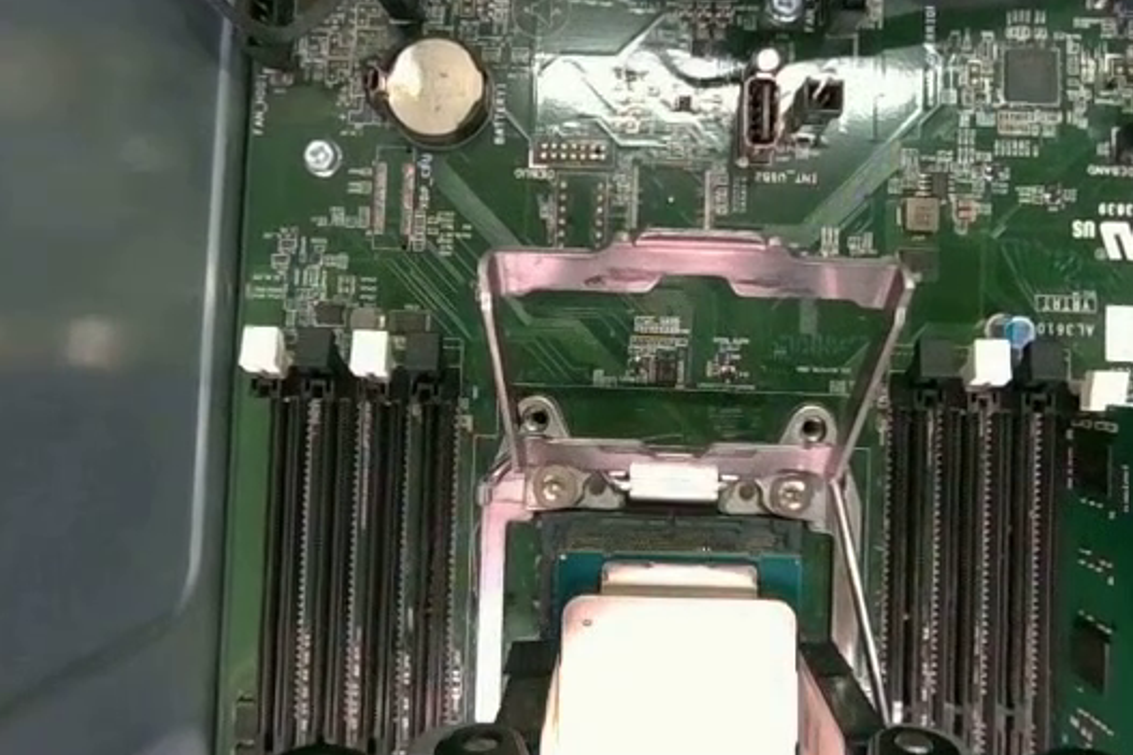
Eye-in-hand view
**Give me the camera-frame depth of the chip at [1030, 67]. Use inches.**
About 6.9 inches.

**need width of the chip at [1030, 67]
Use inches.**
About 0.5 inches.

